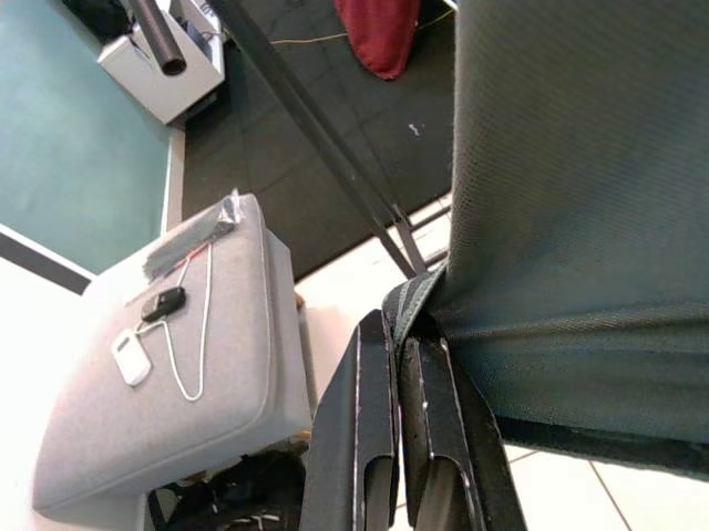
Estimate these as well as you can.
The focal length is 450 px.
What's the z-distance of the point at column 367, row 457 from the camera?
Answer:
6.4 cm
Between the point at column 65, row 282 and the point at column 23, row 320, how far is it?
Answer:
17.6 cm
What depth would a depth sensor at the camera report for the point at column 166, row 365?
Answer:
79.7 cm
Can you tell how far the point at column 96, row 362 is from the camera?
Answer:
89.9 cm
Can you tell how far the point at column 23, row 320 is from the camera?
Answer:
96.3 cm
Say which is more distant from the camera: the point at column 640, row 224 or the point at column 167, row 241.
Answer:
the point at column 167, row 241
